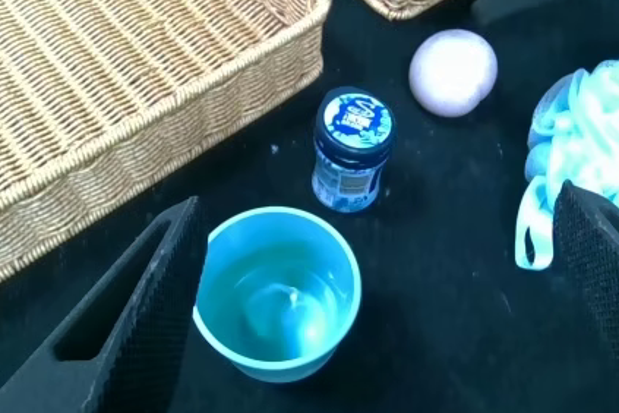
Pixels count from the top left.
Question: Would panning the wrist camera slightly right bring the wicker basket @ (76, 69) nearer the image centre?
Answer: No.

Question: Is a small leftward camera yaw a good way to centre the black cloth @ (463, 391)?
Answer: No.

